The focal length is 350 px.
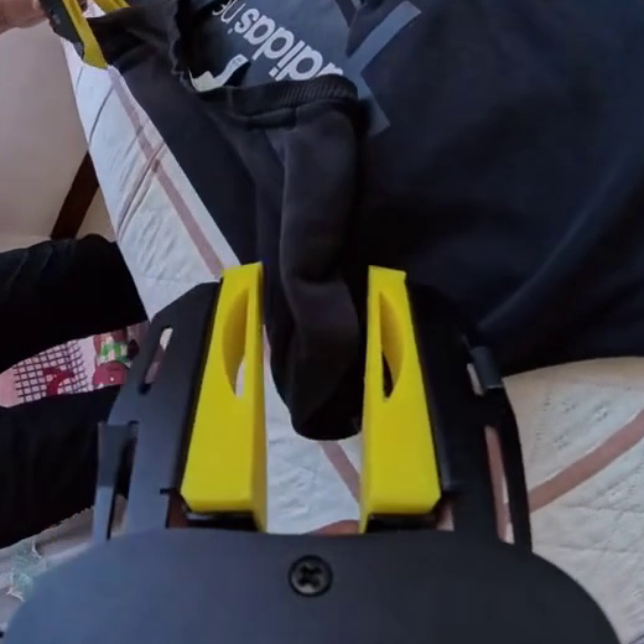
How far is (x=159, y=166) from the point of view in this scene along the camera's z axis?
267mm

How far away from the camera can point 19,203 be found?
46.43 inches

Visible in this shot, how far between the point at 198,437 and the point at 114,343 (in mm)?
755

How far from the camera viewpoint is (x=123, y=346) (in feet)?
2.242

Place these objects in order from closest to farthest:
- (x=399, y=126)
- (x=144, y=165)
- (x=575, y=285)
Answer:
(x=575, y=285) → (x=399, y=126) → (x=144, y=165)

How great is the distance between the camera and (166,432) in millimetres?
71

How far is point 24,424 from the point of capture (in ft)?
0.961

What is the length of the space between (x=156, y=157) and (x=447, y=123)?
0.825ft

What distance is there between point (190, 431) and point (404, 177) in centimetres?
13.2

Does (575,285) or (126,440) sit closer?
(126,440)

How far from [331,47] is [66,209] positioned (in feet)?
6.054

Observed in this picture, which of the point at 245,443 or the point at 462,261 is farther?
the point at 462,261

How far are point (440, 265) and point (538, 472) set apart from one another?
4.39 inches

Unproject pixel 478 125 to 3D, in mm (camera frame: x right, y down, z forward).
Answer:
(69, -86, 128)

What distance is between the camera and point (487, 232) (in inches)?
5.26

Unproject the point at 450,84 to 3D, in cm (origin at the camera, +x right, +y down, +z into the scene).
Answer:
(6.0, -10.9, 13.2)

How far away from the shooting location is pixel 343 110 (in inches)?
5.81

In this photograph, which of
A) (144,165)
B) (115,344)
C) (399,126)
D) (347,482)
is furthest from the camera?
(115,344)

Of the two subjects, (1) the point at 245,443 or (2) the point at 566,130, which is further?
(2) the point at 566,130

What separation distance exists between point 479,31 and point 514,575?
20.9 centimetres

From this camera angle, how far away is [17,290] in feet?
1.201

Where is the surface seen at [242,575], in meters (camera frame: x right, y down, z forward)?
(-0.012, 0.040, 0.045)

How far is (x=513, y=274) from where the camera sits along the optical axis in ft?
0.420
